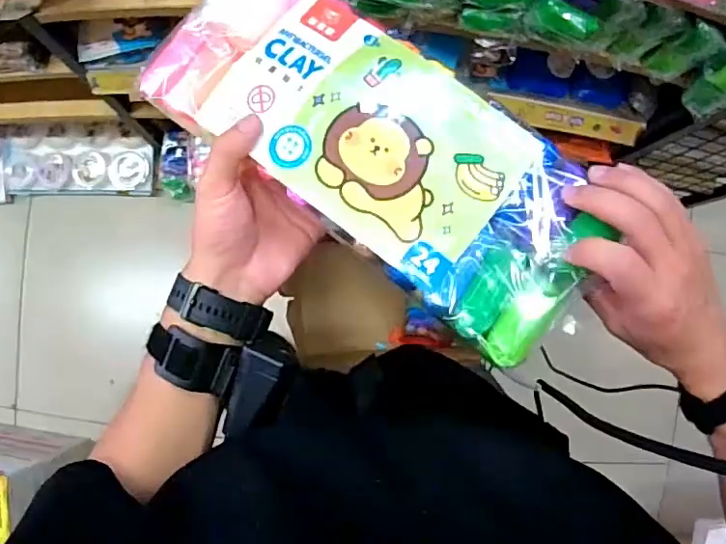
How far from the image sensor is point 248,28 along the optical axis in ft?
1.201

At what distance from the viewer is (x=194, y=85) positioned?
370 millimetres

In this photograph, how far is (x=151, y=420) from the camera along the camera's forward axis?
14.52 inches

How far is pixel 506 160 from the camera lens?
13.41 inches

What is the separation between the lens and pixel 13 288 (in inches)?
56.75

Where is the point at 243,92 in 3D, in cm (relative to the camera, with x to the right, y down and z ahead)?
(-7.3, -11.5, 36.2)

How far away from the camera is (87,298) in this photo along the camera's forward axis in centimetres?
143.3

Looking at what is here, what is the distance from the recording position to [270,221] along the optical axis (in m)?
0.400

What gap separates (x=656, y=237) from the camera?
0.305 metres

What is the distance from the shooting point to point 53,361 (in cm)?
142.0

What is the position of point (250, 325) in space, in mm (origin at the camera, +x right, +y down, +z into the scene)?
(-74, 35, 388)

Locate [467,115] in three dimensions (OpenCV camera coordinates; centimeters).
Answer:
(6.3, -9.4, 34.6)
